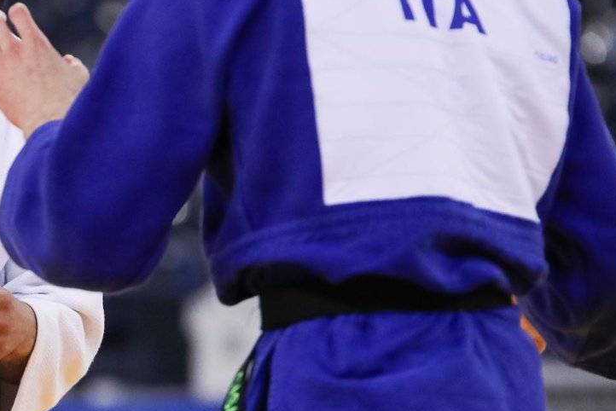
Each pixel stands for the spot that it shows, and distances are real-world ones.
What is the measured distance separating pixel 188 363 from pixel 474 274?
1448 cm

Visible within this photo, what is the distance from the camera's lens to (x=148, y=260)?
5040 millimetres

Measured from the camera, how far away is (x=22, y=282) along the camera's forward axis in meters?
6.59

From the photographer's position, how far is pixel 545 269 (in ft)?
17.2

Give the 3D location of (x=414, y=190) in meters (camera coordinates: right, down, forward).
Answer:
(0.14, -0.02, 4.95)

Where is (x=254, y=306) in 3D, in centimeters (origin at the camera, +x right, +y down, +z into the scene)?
(-8, 16, 581)

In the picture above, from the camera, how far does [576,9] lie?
18.2 ft

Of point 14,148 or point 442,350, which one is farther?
point 14,148

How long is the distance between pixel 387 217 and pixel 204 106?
0.96 feet

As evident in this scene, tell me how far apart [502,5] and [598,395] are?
1060 centimetres

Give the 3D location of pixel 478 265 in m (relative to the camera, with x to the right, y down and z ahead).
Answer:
(0.23, 0.08, 5.00)

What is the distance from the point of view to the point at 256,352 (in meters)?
5.12

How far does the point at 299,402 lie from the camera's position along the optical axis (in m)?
4.89

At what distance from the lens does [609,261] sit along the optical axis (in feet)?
18.0

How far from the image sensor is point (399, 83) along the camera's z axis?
16.4 ft

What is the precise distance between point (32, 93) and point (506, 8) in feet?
2.52

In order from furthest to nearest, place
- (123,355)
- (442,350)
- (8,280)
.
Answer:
(123,355) → (8,280) → (442,350)

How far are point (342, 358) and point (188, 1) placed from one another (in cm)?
54

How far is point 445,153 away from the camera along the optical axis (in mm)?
4995

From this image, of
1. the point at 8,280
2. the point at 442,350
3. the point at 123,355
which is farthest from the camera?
the point at 123,355

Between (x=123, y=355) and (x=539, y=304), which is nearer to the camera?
(x=539, y=304)

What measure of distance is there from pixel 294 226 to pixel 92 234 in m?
0.27
